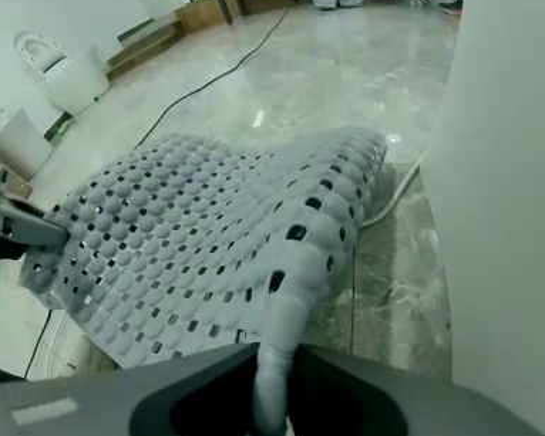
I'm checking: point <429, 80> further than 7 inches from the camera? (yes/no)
yes
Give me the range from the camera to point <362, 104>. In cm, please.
39.2 centimetres
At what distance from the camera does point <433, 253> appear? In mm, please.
215 millimetres
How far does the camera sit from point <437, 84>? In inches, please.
15.2 inches
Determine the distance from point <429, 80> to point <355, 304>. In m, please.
0.549 metres
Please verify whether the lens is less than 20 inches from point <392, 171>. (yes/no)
yes
